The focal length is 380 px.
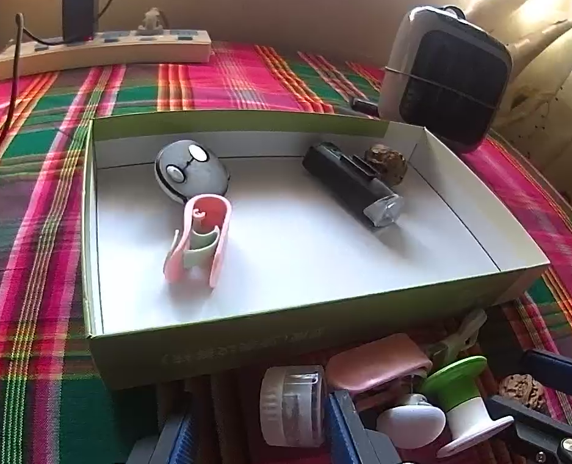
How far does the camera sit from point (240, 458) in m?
0.109

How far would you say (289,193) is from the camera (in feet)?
0.731

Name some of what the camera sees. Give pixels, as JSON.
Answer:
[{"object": "small clear jar", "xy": [292, 406]}]

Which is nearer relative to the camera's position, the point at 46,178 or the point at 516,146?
the point at 46,178

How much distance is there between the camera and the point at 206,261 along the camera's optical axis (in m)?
0.158

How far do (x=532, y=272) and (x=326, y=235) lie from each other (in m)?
0.122

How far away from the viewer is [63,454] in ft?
0.306

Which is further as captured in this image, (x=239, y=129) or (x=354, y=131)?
(x=354, y=131)

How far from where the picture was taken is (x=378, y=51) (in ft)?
1.898

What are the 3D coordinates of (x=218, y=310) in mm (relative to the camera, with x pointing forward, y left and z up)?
(150, 28, -32)

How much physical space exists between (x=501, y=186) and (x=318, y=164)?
226mm

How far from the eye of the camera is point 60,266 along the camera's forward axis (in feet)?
0.492

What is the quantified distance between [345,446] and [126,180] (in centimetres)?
18.0

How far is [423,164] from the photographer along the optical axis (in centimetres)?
28.5

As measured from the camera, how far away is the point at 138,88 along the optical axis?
0.309 metres

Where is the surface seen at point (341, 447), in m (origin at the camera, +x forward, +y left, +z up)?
(0.086, -0.016, -0.056)

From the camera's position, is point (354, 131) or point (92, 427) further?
point (354, 131)

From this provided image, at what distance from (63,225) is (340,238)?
0.481 ft
